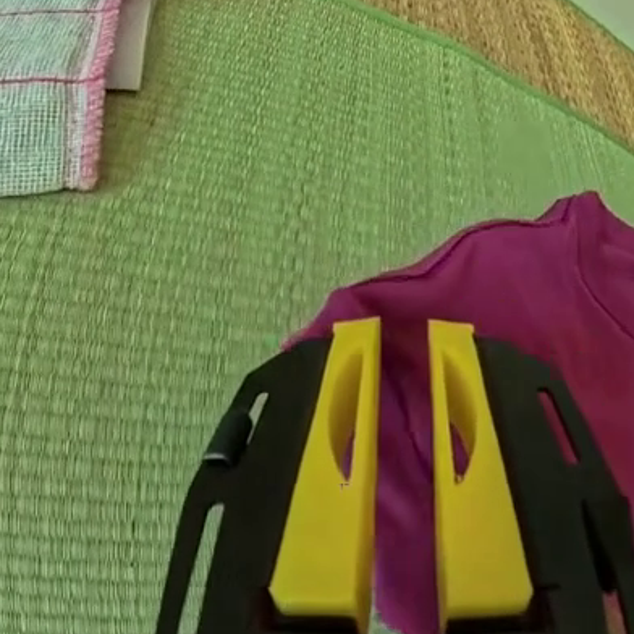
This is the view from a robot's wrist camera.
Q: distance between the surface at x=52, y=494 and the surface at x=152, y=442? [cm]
about 5.1 centimeters
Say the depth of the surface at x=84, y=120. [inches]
about 8.4 inches
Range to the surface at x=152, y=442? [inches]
about 7.7 inches
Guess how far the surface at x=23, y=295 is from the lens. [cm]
about 19.5 centimeters
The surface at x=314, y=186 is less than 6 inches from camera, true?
no
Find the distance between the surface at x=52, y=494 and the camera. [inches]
about 6.8 inches
